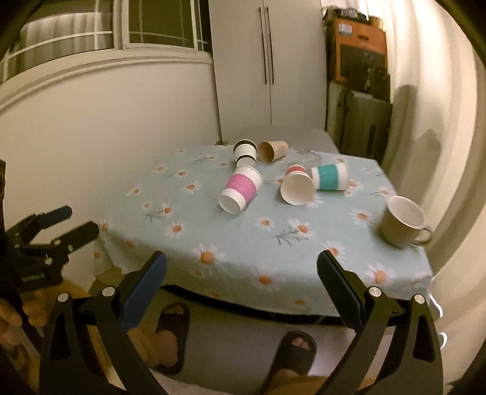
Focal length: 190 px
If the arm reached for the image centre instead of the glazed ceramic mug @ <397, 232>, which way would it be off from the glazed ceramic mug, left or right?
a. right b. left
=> b
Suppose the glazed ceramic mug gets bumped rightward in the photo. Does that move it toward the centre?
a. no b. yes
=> a
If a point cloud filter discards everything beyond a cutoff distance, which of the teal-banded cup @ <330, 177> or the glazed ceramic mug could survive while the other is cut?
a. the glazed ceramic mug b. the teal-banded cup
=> a
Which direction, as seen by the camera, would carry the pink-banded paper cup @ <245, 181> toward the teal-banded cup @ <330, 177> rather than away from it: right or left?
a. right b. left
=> a
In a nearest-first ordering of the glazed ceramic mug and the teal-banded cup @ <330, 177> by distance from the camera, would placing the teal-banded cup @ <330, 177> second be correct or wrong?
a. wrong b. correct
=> b
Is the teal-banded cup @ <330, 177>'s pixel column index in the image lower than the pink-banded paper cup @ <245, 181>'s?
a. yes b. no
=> b
